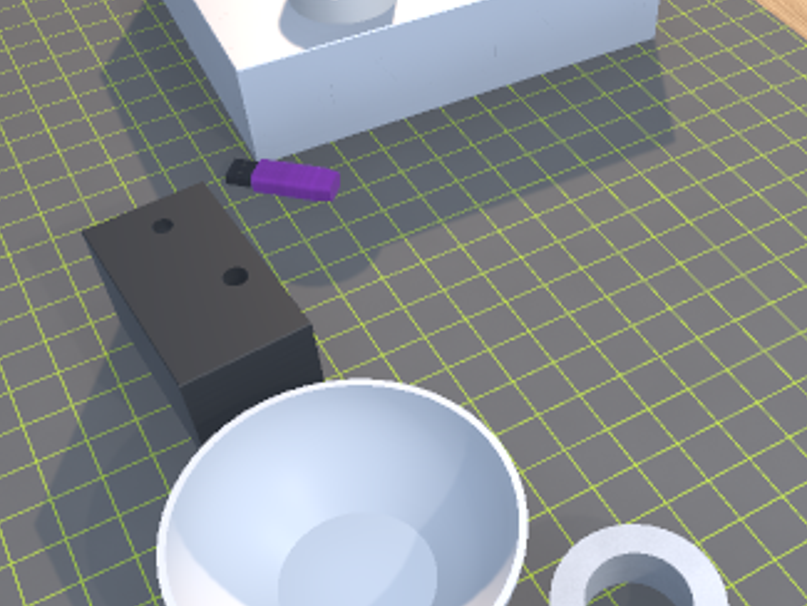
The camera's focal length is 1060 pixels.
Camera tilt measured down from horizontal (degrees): 47
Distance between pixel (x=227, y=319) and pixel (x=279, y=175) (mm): 121
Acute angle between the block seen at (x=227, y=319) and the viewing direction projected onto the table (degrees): 26
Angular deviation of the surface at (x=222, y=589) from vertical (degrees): 43
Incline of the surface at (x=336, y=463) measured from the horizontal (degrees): 45
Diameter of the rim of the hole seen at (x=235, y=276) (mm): 9
